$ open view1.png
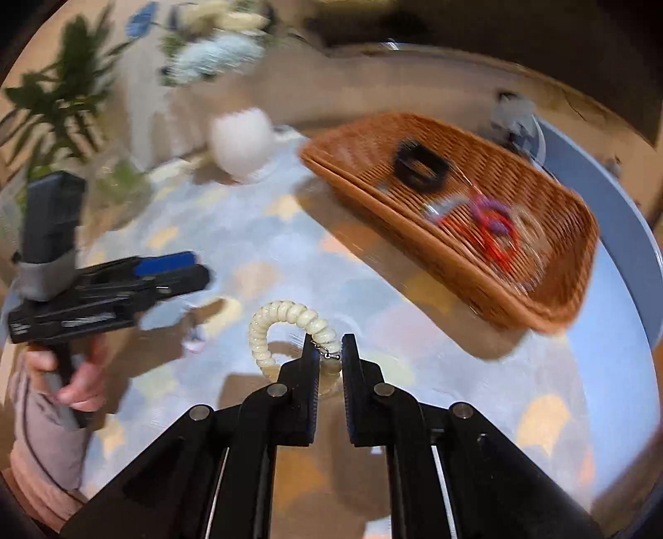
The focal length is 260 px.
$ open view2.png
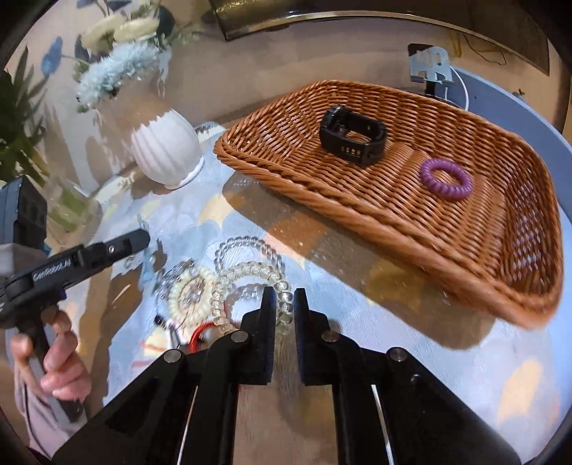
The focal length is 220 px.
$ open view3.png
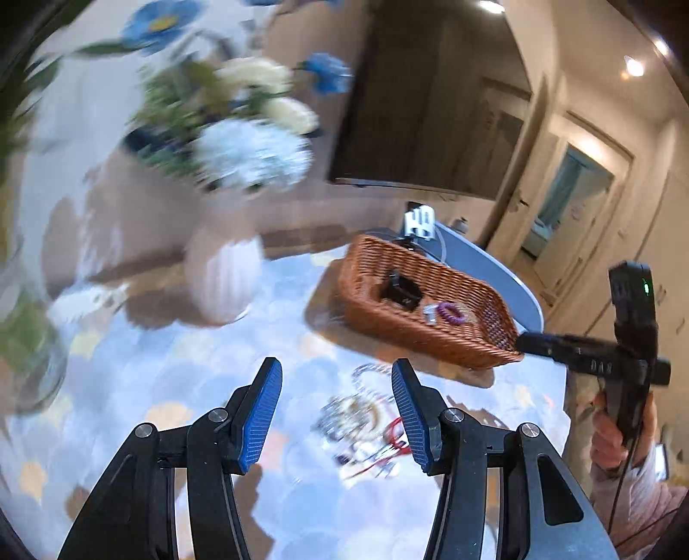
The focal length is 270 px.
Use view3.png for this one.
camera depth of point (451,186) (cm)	56.6
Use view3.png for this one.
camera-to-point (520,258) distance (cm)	363.3
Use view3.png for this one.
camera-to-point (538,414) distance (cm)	30.4
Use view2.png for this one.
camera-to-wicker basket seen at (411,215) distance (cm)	14.6
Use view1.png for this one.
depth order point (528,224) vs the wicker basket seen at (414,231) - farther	point (528,224)
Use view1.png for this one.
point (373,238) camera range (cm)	24.3
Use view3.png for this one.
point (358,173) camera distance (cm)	33.6
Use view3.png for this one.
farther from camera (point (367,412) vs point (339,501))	point (367,412)
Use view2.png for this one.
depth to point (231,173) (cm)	26.4
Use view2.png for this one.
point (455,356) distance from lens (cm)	9.5
